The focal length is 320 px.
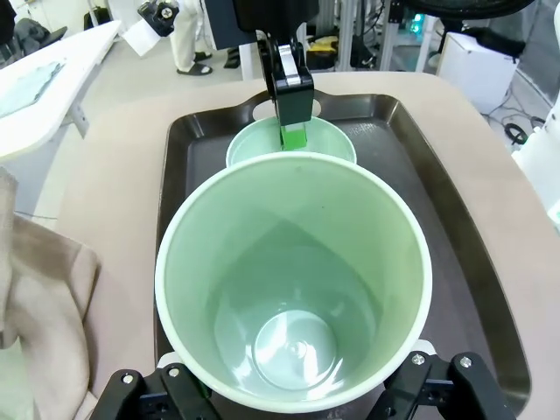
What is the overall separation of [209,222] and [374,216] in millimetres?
66

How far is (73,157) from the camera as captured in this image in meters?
1.640

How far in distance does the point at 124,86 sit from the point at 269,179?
2.448 metres

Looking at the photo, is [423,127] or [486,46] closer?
[423,127]

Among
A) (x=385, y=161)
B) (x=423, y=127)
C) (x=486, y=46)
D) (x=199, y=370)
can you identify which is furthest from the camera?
(x=486, y=46)

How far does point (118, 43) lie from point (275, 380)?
3.486m

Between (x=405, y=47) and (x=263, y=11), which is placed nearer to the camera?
(x=263, y=11)

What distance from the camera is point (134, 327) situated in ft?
0.798

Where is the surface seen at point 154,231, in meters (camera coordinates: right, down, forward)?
(-0.123, 0.016, 0.300)

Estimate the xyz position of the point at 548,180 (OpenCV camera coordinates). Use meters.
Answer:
(0.482, -0.062, 0.416)

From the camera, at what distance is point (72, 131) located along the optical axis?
1.797m

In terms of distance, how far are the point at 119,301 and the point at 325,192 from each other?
22.4 cm

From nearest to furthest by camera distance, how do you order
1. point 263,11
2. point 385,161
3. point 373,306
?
point 373,306 < point 263,11 < point 385,161

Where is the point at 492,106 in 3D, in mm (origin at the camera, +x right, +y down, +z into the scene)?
(1515, -770, 1794)

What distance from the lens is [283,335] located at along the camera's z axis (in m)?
0.184

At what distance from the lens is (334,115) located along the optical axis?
0.385 metres

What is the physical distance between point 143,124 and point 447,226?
39.8 centimetres

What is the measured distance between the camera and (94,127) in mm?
408

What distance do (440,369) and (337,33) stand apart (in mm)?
2300

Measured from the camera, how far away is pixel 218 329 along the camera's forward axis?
14.3 cm

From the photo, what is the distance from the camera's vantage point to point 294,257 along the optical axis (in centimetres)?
16.4

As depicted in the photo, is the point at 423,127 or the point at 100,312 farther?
the point at 423,127

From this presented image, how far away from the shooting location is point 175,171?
327 millimetres
